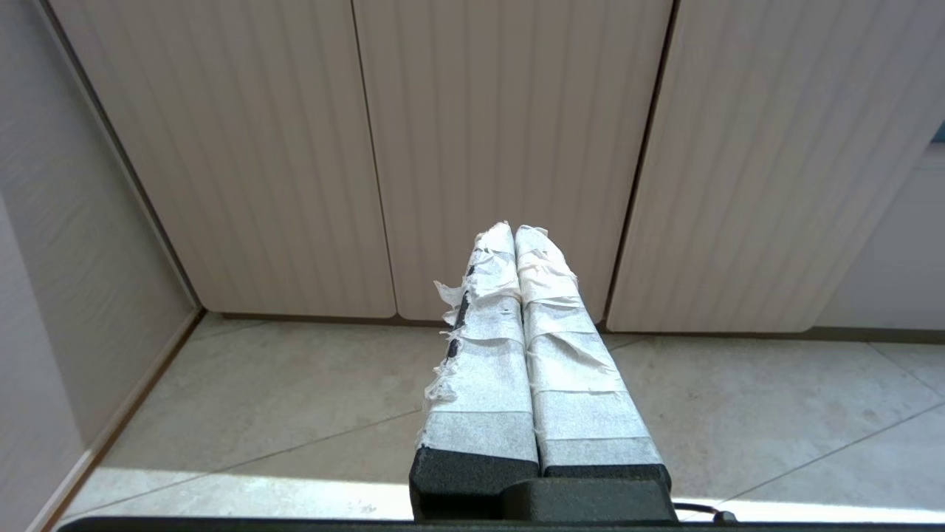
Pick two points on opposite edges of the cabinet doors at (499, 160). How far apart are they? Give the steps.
Real size ≈ 41.7 cm
Opposite edges: (376, 160), (637, 160)
Size in pixels = 637 − 376 = 261 px
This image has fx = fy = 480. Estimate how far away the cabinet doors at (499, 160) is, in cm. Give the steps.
Depth = focal length × real size ÷ size in pixels = 480 × 41.7 ÷ 261 = 76.7 cm
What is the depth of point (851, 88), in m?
0.675
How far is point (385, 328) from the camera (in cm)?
106.2
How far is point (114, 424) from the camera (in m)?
0.857
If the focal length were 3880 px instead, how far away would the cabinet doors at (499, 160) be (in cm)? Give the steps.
Depth = focal length × real size ÷ size in pixels = 3880 × 41.7 ÷ 261 = 619.9 cm
